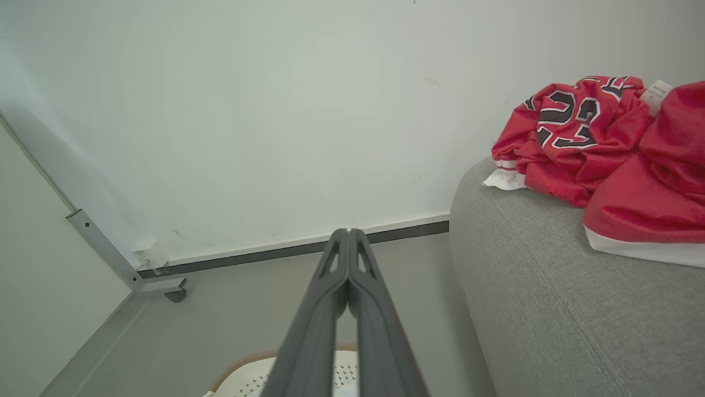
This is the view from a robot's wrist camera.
Input: Can you tell how far the spot at <53, 354> is from the camera (mm)? Answer in a sentence.
Output: The spot at <53, 354> lies at roughly 636 mm from the camera.
Input: Which is at less depth: the spot at <478, 191> or the spot at <632, 285>? Answer in a sentence.
Output: Between the spot at <478, 191> and the spot at <632, 285>, the one that comes first in depth is the spot at <632, 285>.
Input: Find the distance between the spot at <85, 87> and the camera. In mm, please. Answer in a sentence.
Output: Relative to the camera, the spot at <85, 87> sits at a depth of 679 mm.
